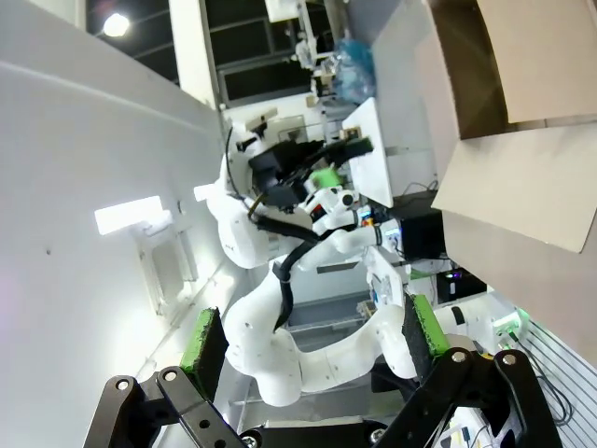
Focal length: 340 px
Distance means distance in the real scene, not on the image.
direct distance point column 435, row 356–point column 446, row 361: 11 mm
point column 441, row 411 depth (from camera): 70 mm
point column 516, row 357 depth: 83 mm
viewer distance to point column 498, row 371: 81 mm
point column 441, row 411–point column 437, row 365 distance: 19 mm
